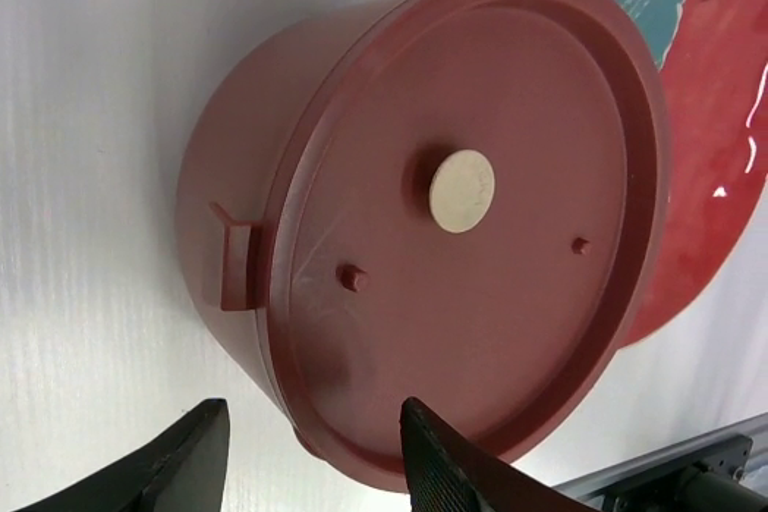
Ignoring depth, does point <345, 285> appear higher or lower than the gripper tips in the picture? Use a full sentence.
Point <345, 285> is higher in the picture.
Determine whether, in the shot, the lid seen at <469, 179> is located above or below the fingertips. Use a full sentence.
The lid seen at <469, 179> appears above the fingertips in the shot.
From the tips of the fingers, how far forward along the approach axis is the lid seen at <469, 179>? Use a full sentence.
The lid seen at <469, 179> lies ahead of the gripper tips, along the gripper axis, by 4.4 centimetres.
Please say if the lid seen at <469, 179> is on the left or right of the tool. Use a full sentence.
With the gripper as reference, the lid seen at <469, 179> sits to the right.
